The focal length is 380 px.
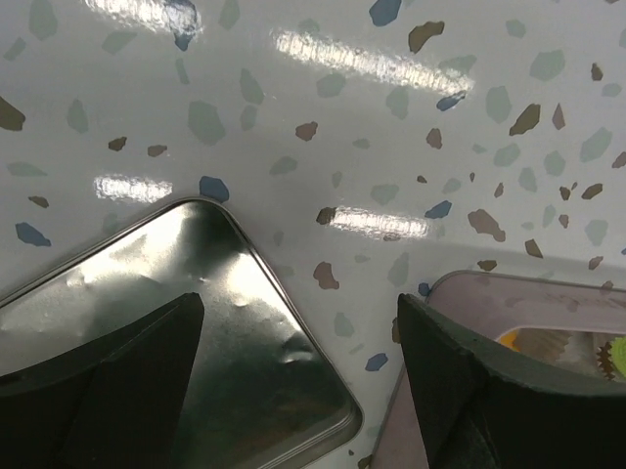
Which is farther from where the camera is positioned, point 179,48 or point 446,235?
point 446,235

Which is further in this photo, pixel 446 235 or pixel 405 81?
pixel 446 235

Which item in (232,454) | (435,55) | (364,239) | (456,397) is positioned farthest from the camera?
(232,454)

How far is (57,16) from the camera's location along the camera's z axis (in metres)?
0.149

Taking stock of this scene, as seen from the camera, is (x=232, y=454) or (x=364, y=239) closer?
(x=364, y=239)

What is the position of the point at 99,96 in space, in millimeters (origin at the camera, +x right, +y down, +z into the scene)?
(-94, -61, 162)

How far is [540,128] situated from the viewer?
20.5cm

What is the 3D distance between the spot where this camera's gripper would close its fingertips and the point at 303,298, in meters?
0.068

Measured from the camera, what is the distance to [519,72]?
0.191m

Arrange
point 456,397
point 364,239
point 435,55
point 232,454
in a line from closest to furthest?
point 456,397, point 435,55, point 364,239, point 232,454

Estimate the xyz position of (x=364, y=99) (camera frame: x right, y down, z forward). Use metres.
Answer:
(0.022, -0.066, 0.182)

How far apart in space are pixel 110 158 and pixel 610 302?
29.1 cm

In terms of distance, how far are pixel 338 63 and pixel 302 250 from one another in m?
0.094

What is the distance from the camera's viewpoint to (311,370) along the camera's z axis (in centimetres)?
23.5

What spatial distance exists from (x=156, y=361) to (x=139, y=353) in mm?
11

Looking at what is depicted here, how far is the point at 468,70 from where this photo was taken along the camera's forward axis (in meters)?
0.186

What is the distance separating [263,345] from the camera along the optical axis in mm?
222

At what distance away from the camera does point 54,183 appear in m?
0.171

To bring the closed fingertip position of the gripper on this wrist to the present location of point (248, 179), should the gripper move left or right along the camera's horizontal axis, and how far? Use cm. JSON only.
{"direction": "left", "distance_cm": 2.6}

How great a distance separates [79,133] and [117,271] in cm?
6.8

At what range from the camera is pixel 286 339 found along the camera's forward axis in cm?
22.3

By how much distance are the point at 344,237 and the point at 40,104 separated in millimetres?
151

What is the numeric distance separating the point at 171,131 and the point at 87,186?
4.7 centimetres

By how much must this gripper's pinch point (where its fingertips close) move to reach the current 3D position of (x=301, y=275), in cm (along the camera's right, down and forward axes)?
(-0.1, -0.4, 6.2)

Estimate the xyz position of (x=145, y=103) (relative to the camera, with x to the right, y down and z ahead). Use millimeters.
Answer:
(-76, -59, 166)

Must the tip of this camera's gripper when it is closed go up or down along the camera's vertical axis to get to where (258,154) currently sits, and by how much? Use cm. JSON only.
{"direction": "up", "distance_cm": 6.4}

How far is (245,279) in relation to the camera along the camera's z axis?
0.205 metres
